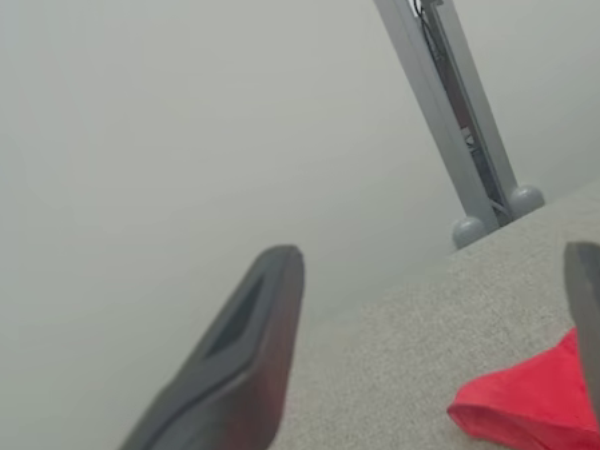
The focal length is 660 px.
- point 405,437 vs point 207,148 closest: point 405,437
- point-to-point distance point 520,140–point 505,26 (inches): 5.0
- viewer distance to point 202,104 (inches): 25.2
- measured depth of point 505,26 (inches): 25.0
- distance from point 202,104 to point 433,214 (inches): 10.3
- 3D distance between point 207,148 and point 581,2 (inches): 15.9
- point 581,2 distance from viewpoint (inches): 24.6
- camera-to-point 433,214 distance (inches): 27.7
